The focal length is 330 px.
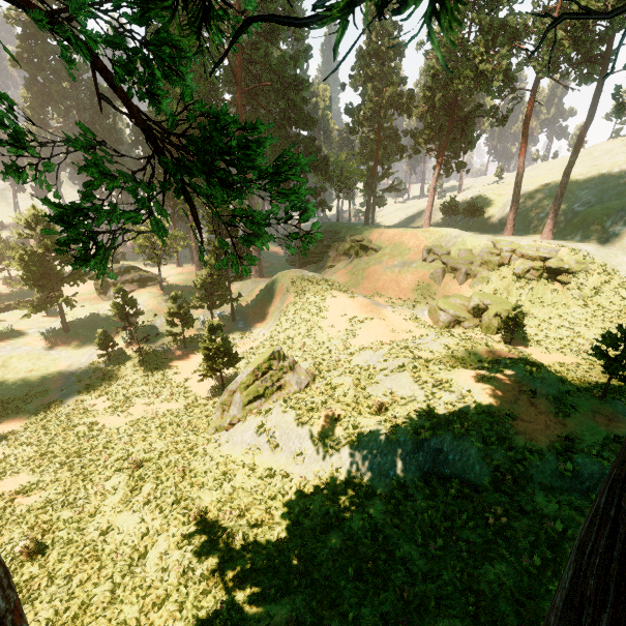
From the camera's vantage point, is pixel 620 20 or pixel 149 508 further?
pixel 620 20

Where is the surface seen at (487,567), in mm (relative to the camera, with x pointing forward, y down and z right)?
(8670, 6859, 4716)

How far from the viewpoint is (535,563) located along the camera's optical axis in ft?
27.1

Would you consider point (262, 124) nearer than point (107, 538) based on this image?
Yes

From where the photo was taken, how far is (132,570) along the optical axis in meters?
11.2

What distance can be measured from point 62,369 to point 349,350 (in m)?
28.5

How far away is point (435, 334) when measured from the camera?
24.4 m

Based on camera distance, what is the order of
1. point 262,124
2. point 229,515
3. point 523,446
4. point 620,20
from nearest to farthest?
point 262,124 → point 523,446 → point 229,515 → point 620,20

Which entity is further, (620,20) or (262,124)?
(620,20)

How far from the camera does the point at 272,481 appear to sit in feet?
45.4

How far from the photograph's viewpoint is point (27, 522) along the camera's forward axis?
47.6 feet

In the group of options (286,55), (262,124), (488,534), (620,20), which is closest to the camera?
(262,124)

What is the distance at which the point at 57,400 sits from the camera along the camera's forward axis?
91.6 ft

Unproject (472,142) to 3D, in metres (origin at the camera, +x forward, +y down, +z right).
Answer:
(42.48, -21.84, 20.48)

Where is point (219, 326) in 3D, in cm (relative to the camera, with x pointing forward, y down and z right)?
(2553, 106, -711)

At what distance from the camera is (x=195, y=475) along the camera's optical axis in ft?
49.8

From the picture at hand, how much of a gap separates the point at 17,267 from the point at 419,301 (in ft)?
140

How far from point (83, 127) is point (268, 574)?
1168 centimetres

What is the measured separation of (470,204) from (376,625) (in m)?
55.1

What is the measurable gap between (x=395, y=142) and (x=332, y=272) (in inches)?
951

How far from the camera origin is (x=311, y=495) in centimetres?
1267

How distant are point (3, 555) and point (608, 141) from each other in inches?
3758

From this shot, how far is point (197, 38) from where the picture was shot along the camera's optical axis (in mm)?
4166
